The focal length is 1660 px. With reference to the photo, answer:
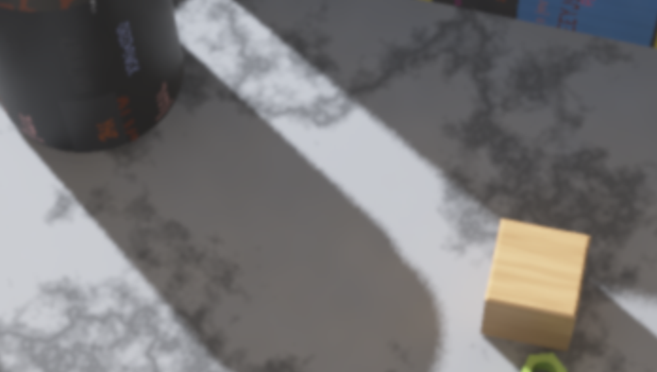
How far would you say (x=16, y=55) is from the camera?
2.059ft

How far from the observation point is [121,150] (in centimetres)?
69.6

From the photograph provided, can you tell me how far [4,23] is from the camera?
60.8cm

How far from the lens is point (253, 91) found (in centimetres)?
70.8

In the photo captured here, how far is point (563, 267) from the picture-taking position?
0.628 metres

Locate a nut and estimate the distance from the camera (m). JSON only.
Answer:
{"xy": [542, 365], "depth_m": 0.643}
